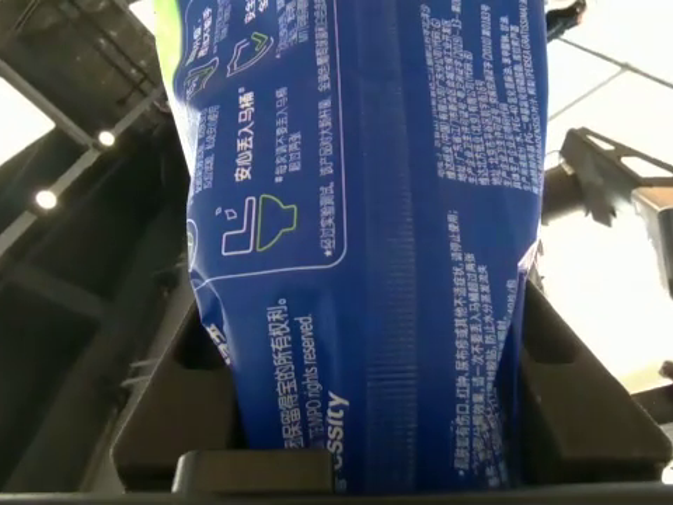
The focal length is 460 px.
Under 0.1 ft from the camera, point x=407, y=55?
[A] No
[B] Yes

[A] No

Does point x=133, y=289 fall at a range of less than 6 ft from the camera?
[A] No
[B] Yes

[A] No

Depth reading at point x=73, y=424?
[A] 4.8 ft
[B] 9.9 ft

[B] 9.9 ft

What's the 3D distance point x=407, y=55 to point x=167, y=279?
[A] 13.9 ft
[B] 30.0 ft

[A] 13.9 ft

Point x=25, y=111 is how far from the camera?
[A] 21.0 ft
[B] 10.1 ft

[B] 10.1 ft

